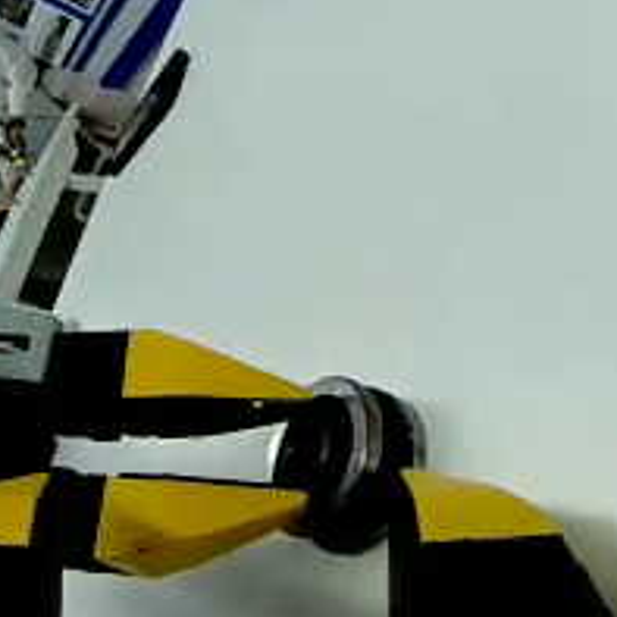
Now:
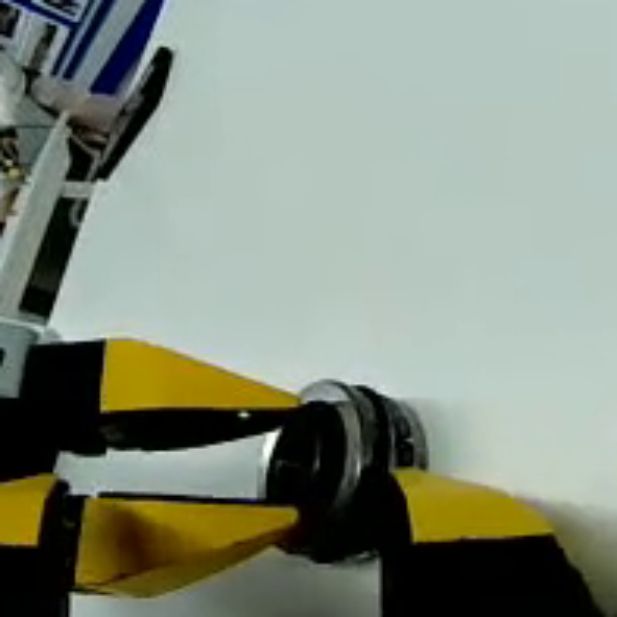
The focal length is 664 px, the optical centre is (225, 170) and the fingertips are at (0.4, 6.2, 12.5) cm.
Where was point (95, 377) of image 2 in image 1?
[119, 365]
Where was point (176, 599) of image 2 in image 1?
[180, 582]
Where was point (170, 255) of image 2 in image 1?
[181, 249]
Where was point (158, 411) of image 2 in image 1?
[177, 399]
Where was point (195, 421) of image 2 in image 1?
[211, 409]
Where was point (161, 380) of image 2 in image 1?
[181, 369]
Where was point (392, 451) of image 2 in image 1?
[395, 446]
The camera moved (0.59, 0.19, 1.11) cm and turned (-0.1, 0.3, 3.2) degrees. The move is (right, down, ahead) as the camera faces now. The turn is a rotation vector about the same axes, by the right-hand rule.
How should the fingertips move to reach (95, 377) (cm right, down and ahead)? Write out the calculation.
Same point in image 1: (119, 365)
Lens distortion: small
Corrected for the turn = (119, 365) rotated by (0.1, -0.3, -3.2) degrees = (127, 370)
Shift in x = 127 − 95 = 32 px
Pixels from centre = 127 − 225 = -98 px
Depth = (focal length × move right − pixels from centre × move ahead) / shift = (664 × 0.59 − (-98) × 1.11) / 32 = (391.76 − (-108.78)) / 32 = 500.54 / 32 = 15.6 cm
Right of the camera ≈ -3.2 cm
Down from the camera ≈ 5.1 cm
Offset = (right, down, depth) − fingertips = (-3.2, 5.1, 15.6) − (0.4, 6.2, 12.5) = (-3.6, -1.1, 3.1) cm
Between the fingers? no
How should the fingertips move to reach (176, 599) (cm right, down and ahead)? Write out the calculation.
Same point in image 1: (180, 582)
Lens distortion: too large to triangulate
Depth by eye ≈ 19.3 cm
Right of the camera ≈ -1.7 cm
Down from the camera ≈ 14.7 cm
Offset = (right, down, depth) − fingertips = (-1.7, 14.7, 19.3) − (0.4, 6.2, 12.5) = (-2.1, 8.5, 6.8) cm
Between the fingers? no
